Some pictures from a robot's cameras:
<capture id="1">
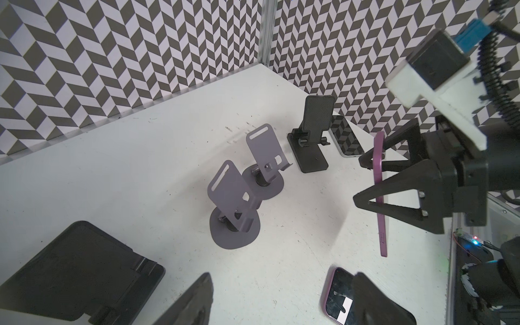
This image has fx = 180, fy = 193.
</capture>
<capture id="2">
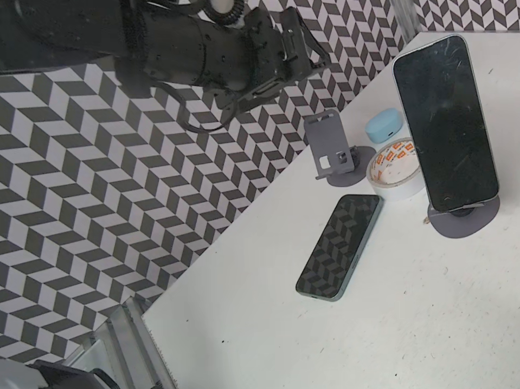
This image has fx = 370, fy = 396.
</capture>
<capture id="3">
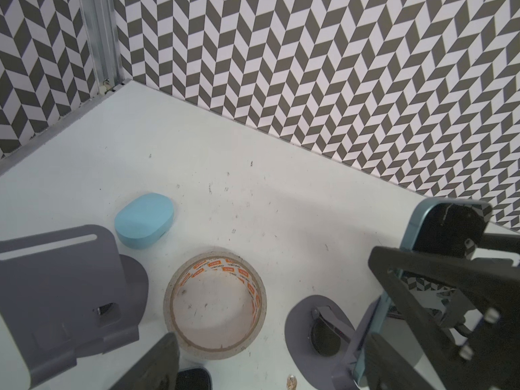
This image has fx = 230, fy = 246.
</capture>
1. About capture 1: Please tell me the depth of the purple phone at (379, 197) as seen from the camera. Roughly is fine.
191 millimetres
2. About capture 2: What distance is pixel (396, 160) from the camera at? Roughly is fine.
479 millimetres
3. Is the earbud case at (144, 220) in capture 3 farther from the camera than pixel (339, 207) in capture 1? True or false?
false
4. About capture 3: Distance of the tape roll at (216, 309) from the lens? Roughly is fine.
217 millimetres
